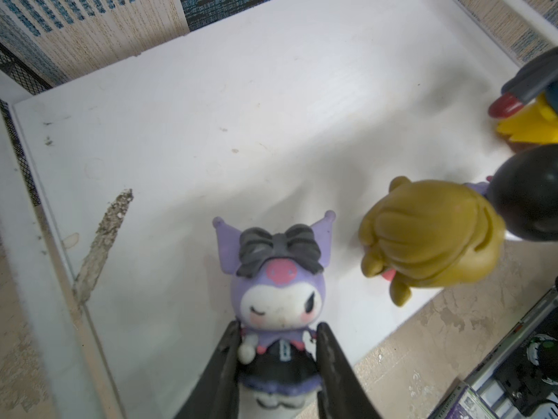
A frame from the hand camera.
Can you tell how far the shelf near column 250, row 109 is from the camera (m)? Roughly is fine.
0.14
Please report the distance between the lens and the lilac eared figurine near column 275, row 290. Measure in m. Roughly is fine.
0.08
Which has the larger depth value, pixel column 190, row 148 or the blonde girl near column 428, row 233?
pixel column 190, row 148
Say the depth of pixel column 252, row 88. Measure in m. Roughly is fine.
0.14
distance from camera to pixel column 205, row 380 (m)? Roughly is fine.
0.07
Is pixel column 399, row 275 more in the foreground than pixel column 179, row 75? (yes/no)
Yes.
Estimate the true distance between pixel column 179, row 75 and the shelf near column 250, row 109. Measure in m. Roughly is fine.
0.05
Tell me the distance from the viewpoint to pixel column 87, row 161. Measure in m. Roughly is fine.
0.12
